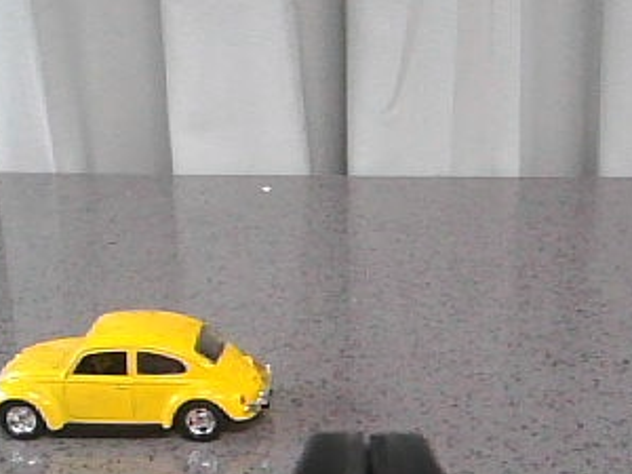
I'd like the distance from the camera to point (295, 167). 761 mm
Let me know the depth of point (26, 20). 747 mm
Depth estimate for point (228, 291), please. 543 mm
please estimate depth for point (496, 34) 710 mm
